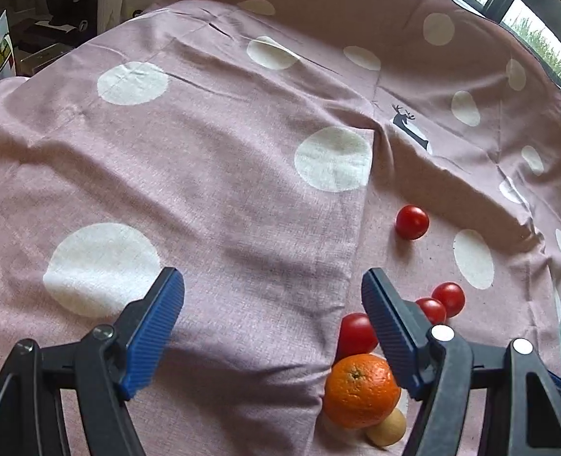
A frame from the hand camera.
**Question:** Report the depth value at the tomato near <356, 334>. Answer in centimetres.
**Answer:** Roughly 15.8 cm

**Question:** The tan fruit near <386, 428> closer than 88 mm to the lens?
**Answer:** No

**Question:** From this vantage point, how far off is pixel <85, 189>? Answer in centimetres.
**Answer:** Roughly 16.3 cm

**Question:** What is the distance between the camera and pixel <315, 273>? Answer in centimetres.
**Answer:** Roughly 16.6 cm

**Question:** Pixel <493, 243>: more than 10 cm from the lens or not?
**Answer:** Yes

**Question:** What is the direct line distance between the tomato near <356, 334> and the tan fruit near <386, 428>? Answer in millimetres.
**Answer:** Roughly 60 mm

